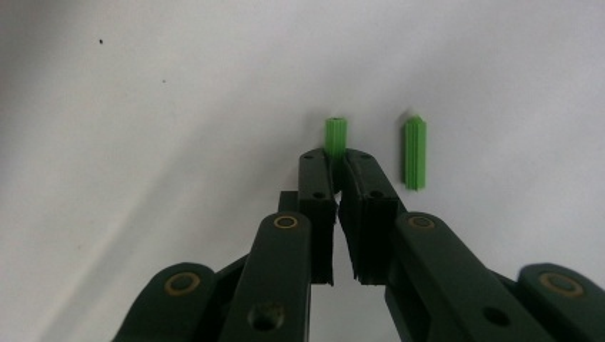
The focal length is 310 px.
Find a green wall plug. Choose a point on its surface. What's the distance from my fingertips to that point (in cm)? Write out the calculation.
Where the fingertips would meet: pixel (330, 176), depth ≈ 11.2 cm
Green wall plug: pixel (336, 136), depth ≈ 10.1 cm
Ahead = object depth − fingertip depth = 10.1 − 11.2 = -1.1 cm
Right of the fingertips ≈ 0.1 cm
Down from the fingertips ≈ -1.3 cm
Distance = √(ahead² + right² + down²) = √((-1.1)² + 0.1² + (-1.3)²) = 1.7 cm
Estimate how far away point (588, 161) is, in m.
0.110
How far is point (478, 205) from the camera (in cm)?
11.7
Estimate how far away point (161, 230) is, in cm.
12.5
